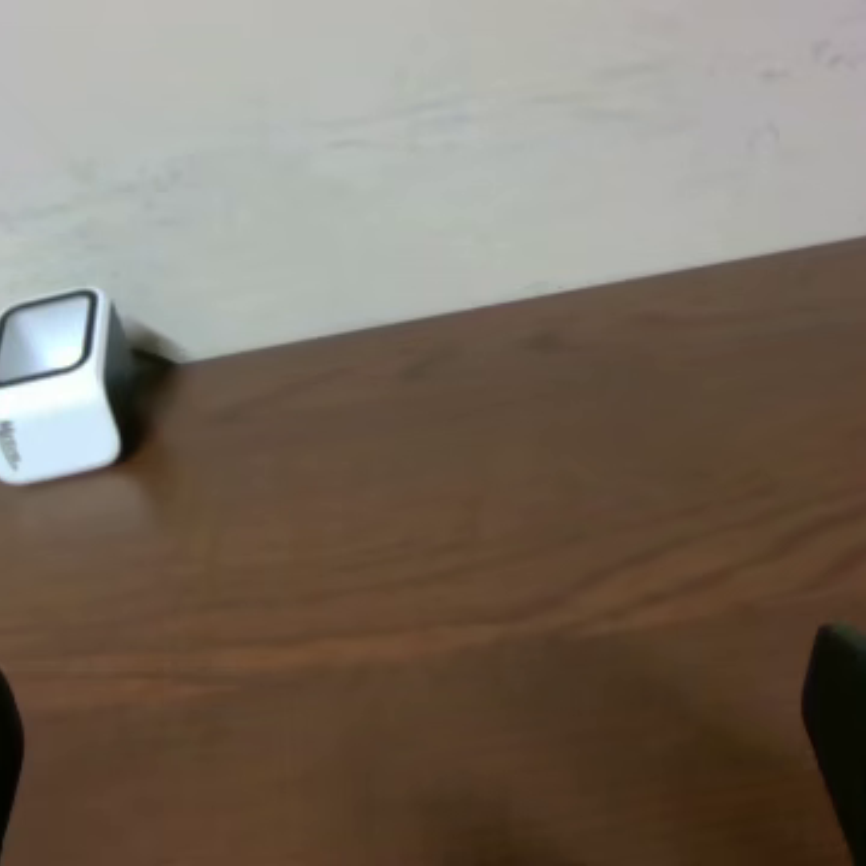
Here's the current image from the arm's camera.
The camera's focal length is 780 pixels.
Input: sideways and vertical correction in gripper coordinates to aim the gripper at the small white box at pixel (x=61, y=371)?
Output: Left 8.0 inches, down 3.7 inches.
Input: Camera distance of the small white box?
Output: 18.8 inches.
